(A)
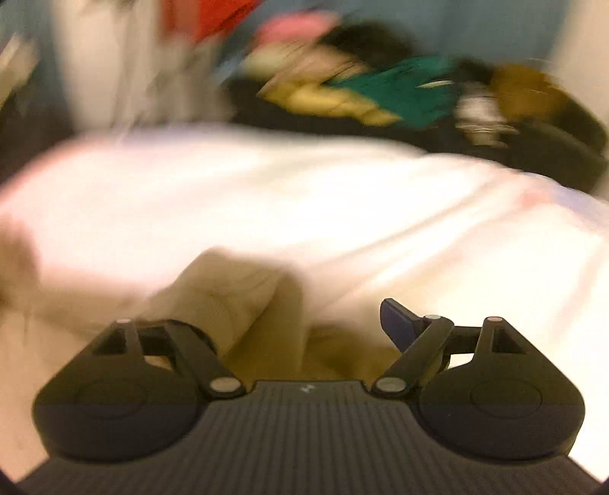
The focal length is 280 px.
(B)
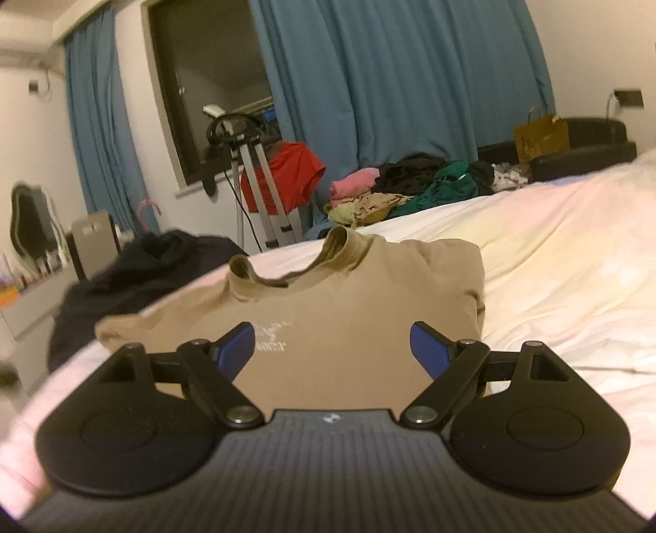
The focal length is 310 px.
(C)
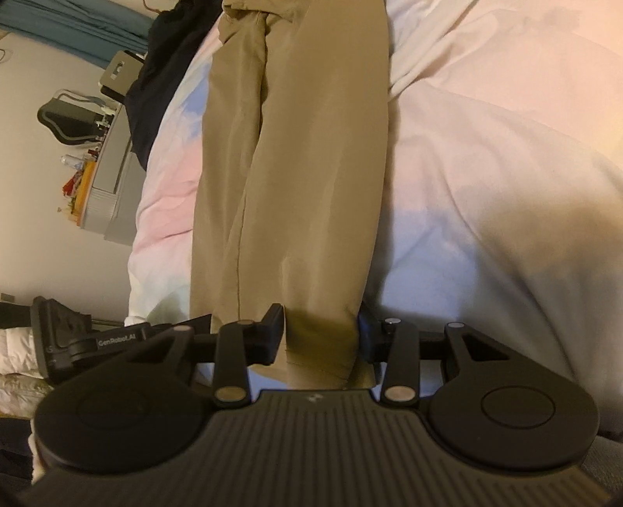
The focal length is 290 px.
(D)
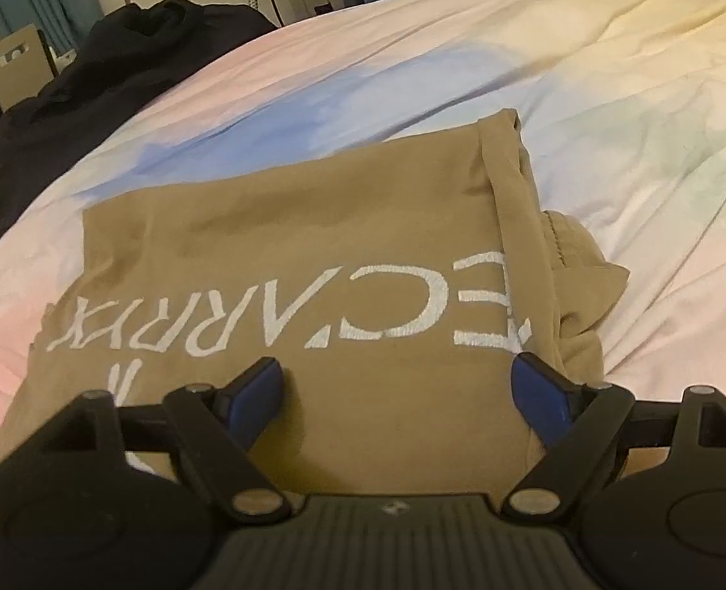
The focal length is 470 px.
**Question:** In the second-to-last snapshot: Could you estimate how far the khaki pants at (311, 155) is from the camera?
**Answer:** Roughly 16.3 cm

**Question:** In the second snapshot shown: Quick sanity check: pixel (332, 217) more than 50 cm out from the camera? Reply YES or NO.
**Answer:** YES

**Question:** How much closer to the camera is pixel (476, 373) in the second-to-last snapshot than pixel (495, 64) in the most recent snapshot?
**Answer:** 25.3 cm

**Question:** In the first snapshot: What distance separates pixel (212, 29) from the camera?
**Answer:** Roughly 57.8 cm

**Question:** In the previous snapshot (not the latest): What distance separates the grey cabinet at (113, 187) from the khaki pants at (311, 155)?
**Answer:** Roughly 129.7 cm

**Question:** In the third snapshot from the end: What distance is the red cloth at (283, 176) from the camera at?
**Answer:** Roughly 113.2 cm

